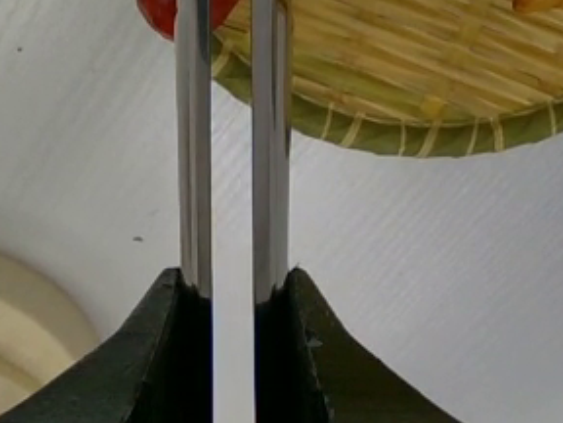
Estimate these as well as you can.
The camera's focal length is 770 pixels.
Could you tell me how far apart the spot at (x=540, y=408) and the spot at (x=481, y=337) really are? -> 0.044 meters.
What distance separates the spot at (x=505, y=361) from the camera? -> 0.287 meters.
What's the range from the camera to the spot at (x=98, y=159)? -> 0.242 meters.
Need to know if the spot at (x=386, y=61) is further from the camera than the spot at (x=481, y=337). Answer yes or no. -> No.
